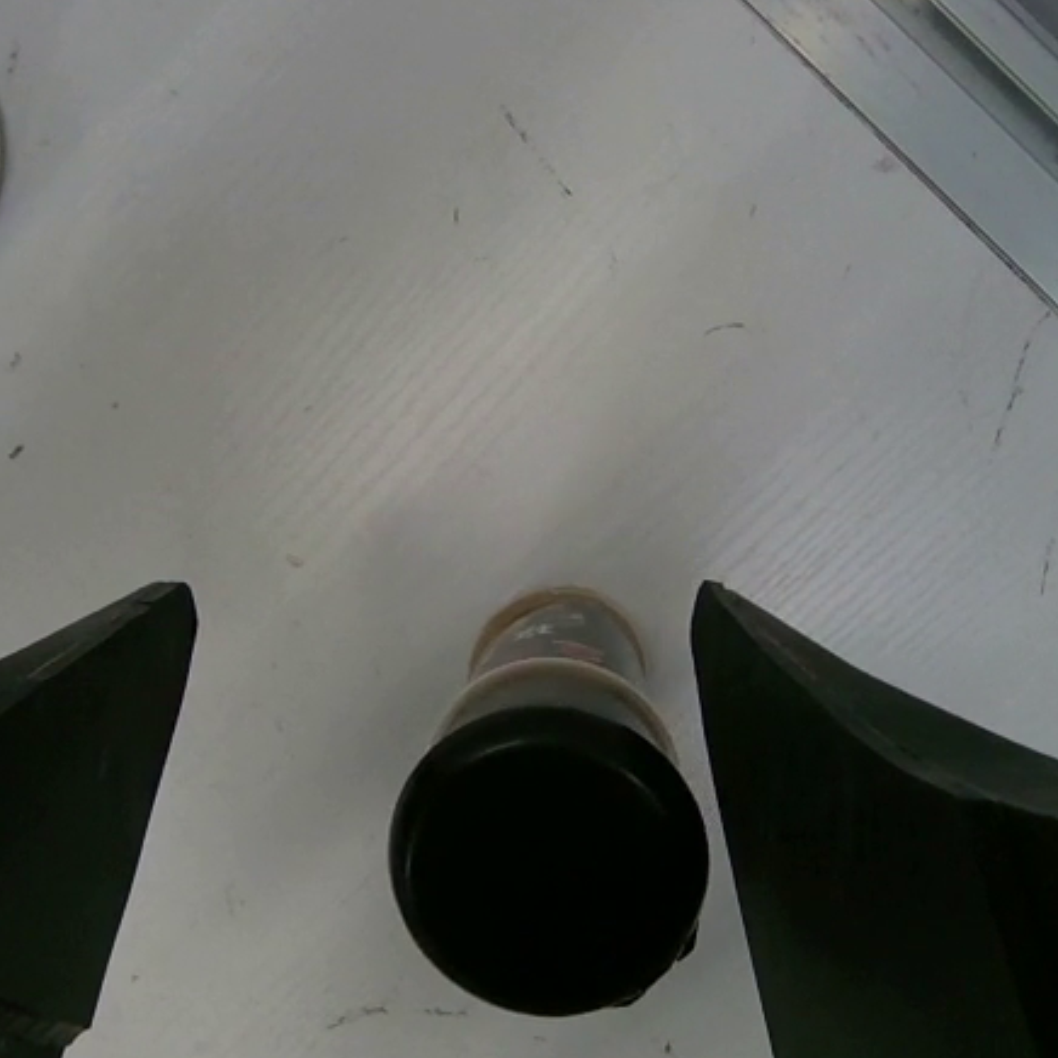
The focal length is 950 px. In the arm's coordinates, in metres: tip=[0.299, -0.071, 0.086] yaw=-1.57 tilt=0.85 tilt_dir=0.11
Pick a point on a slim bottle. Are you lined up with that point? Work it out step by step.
Slim bottle: at (549, 852)
Going straight down, the gripper lands at: (491, 565)
Offset right in the picture ~ 0.019 m
Offset up in the picture ~ -0.025 m
Picture right, in the arm's axes = (cos(yaw), sin(yaw)) = (cos(-1.57), sin(-1.57)) = (0.001, -1.000)
Picture up, in the arm's axes = (-sin(yaw), cos(yaw)) = (1.000, 0.001)
Move = offset right * picture right + offset up * picture up = 0.019 * (0.001, -1.000) + (-0.025) * (1.000, 0.001) = (-0.025, -0.019) m
New position = tip + move = (0.299, -0.071) + (-0.025, -0.019) = (0.274, -0.090) m
Length of the move = sqrt((-0.025)**2 + (-0.019)**2) = 0.031 m
Lined up (within 0.02 m)? 0.031 >= 0.02, so no
